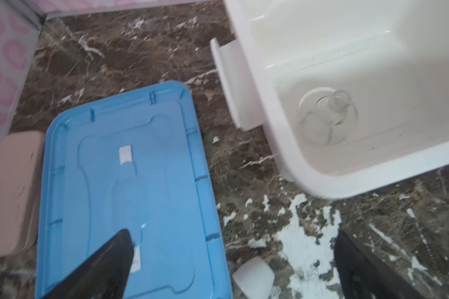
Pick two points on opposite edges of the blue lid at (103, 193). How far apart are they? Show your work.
True size: about 25.8 cm
Opposite edges: (41, 193), (213, 195)
Size in pixels = sqrt((213 - 41)^2 + (195 - 193)^2) = 172 px
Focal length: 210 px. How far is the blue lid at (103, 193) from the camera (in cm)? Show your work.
Distance = focal length * true size / size in pixels = 210 * 25.8 / 172 = 31.5 cm
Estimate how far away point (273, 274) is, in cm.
24.5
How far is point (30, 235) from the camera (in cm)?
29.3
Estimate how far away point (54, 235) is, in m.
0.296
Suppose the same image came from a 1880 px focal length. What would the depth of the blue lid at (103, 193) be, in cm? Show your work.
Distance = focal length * true size / size in pixels = 1880 * 25.8 / 172 = 282.0 cm
